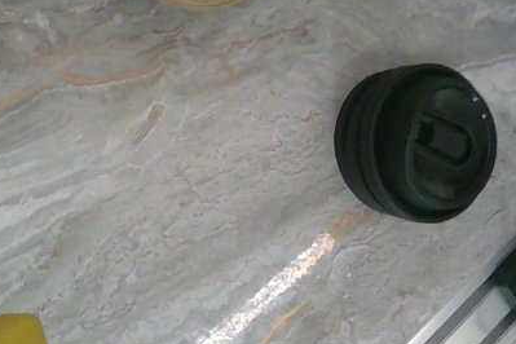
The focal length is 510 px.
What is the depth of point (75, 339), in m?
0.25
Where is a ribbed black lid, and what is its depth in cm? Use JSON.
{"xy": [415, 142], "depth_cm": 26.3}
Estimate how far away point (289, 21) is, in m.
0.29
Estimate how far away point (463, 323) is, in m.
0.33
